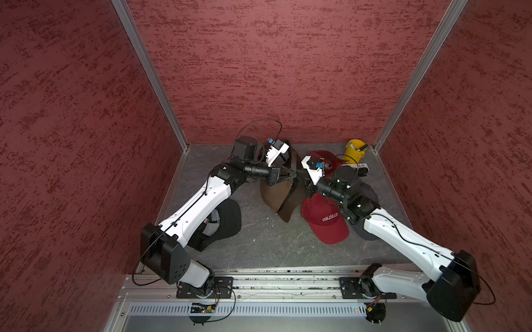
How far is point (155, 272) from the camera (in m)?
0.444
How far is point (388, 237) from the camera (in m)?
0.501
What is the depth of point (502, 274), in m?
0.587
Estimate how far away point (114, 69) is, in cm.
71.1
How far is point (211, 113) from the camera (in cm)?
108.7
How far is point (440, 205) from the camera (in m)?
0.806
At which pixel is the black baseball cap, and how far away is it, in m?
(224, 221), 0.901 m
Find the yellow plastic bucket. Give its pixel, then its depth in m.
(355, 149), 1.108 m
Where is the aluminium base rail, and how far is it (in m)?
(314, 288), 0.767 m
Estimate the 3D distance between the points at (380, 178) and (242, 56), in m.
0.936
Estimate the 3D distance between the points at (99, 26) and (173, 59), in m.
0.259
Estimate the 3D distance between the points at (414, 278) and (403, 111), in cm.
82.5
